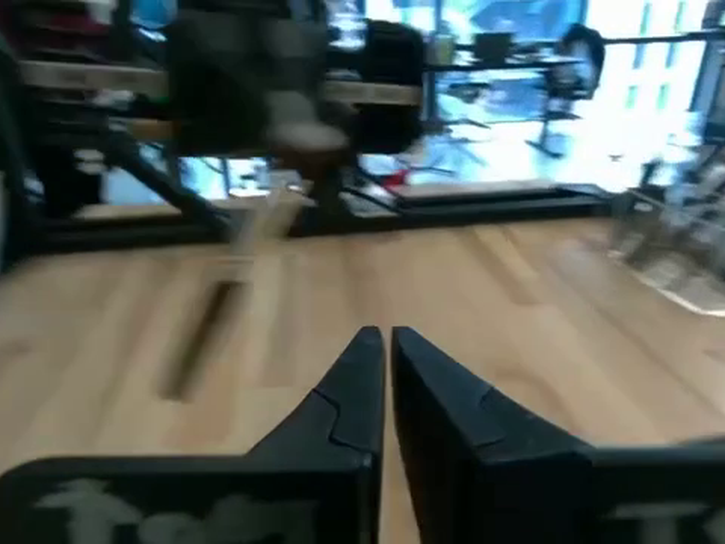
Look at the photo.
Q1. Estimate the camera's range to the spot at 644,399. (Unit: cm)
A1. 33.0

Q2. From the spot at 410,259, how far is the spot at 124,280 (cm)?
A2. 30.3

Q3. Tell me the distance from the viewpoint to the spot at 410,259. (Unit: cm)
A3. 53.7

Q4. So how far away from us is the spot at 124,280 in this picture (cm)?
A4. 50.7

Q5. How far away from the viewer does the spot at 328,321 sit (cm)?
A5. 42.8

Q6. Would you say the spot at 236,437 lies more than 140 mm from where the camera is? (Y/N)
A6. Y

